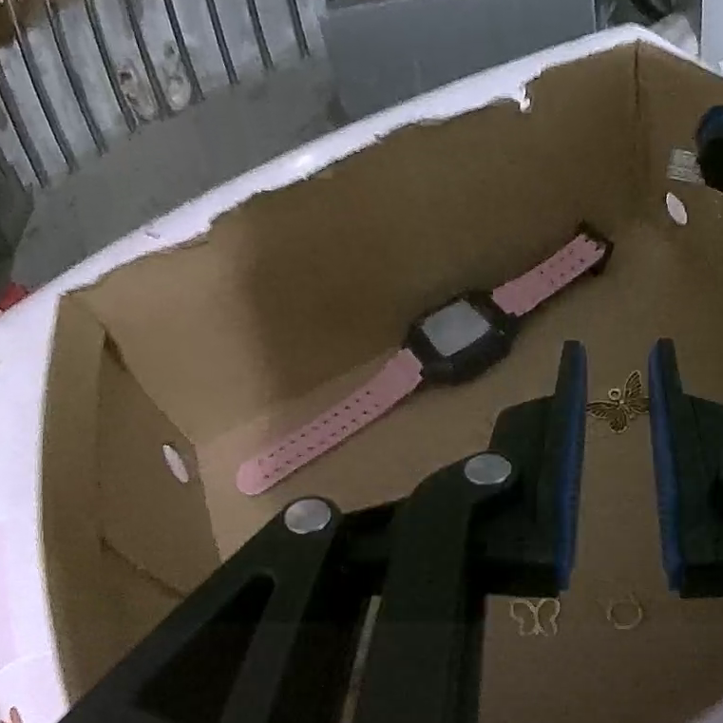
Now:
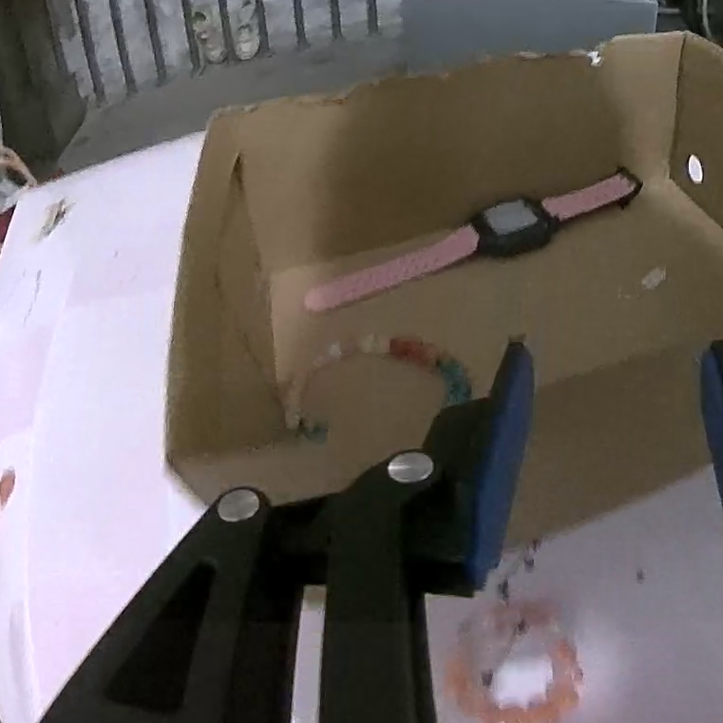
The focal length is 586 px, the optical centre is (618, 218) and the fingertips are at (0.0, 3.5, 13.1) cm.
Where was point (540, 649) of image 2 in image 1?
out of view
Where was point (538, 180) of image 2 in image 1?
[485, 263]
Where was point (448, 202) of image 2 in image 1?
[383, 316]
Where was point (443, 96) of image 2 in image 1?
[340, 195]
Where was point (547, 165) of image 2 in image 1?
[492, 242]
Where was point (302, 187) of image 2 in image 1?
[196, 343]
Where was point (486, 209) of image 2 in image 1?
[426, 319]
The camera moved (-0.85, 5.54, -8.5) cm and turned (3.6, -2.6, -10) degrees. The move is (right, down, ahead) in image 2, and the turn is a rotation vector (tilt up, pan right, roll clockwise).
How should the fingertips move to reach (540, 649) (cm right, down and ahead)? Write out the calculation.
Match in image 1: out of view, so can't triangulate
Depth ≈ 17.1 cm
Right of the camera ≈ -2.9 cm
Down from the camera ≈ 15.9 cm
From the fingertips = (right, down, depth) − fingertips = (-2.9, 15.9, 17.1) − (0.0, 3.5, 13.1) = (-2.9, 12.4, 4.0) cm
Would the fingertips close on that exact spot? no
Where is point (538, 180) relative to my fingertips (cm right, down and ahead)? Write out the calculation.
Match in image 1: (485, 263)
Lens distortion: small
Without the rotation = (485, 263) rotated by (-3.6, 2.6, 10) degrees = (503, 278)
Disparity in y = 278 − 180 = 98 px
Pixels from centre = 278 − 218 = 60 px
Depth = (focal length × move down − pixels from centre × move ahead) ÷ disparity = (586 × 5.54 − 60 × (-8.5)) ÷ 98 = (3246.44 − (-510)) ÷ 98 = 3756.44 ÷ 98 = 38.3 cm
Right of the camera = (x − centre x) × depth ÷ focal length = (538 − 618) × 38.3 ÷ 586 = -5.2 cm
Down from the camera = (y − centre y) × depth ÷ focal length = (180 − 218) × 38.3 ÷ 586 = -2.5 cm
From the fingertips = (right, down, depth) − fingertips = (-5.2, -2.5, 38.3) − (0.0, 3.5, 13.1) = (-5.2, -6.0, 25.2) cm
Would the fingertips close on that exact spot? no
